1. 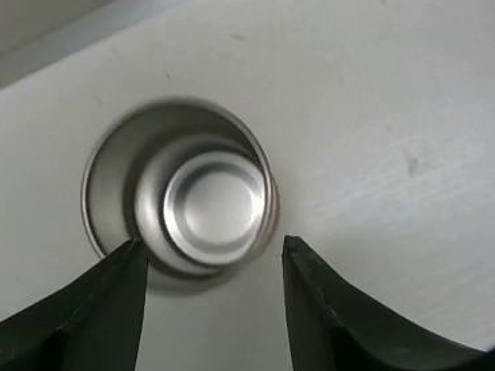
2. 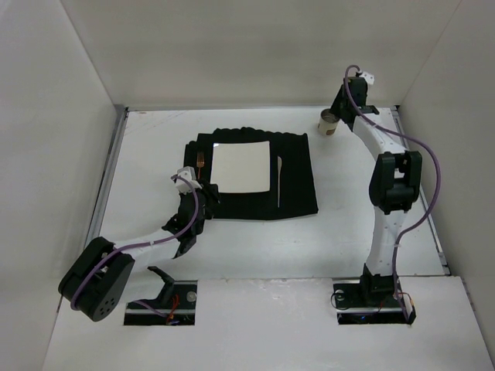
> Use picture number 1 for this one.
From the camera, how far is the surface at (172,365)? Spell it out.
Twenty-eight centimetres
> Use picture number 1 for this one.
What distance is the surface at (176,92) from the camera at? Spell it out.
Thirty centimetres
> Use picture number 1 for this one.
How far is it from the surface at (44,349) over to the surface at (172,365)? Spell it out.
Twenty-two centimetres
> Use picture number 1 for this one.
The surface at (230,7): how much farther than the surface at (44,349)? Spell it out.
Twenty-three centimetres
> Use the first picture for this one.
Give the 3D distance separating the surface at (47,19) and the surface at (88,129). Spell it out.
Seven centimetres
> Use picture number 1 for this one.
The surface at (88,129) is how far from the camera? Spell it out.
Thirty-one centimetres
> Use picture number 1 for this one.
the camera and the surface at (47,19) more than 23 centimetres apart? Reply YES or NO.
YES
